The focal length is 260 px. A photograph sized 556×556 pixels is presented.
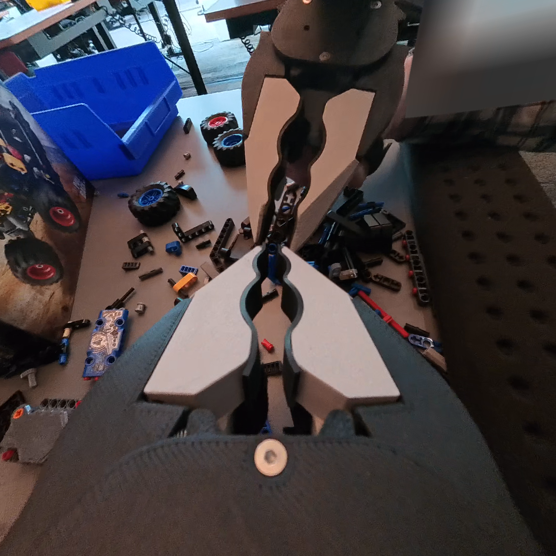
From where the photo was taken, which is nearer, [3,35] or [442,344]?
[442,344]

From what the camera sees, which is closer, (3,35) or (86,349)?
(86,349)

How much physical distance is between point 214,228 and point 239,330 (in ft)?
0.749

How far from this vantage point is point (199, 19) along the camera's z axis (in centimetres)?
358.1

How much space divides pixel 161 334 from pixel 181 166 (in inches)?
14.24

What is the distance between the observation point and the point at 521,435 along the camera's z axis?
0.132 m

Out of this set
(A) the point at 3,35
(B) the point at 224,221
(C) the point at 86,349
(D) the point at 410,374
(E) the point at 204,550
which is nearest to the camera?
(E) the point at 204,550

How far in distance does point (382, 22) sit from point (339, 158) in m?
0.082

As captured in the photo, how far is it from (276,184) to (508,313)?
163 mm

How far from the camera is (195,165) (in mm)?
370

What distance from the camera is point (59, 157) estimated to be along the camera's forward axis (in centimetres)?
32.4

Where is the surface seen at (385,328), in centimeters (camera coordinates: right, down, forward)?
(3.4, 1.5, 8.3)

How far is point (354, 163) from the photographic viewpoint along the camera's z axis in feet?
0.472

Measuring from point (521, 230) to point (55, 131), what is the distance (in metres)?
0.502

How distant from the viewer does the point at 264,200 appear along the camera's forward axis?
0.147 meters

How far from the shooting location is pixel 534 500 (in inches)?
4.70

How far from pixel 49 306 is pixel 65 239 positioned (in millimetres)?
88

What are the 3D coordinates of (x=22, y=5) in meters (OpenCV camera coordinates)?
(-2.419, -2.585, 2.391)

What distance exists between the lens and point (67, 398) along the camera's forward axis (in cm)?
20.8

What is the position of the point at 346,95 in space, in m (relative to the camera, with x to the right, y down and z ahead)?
(0.038, -0.103, 0.147)

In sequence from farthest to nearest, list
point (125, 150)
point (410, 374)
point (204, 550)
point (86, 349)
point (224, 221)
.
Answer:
point (125, 150) > point (224, 221) > point (86, 349) > point (410, 374) > point (204, 550)

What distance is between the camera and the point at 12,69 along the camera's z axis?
5.231 ft

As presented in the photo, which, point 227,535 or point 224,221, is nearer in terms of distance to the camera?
point 227,535
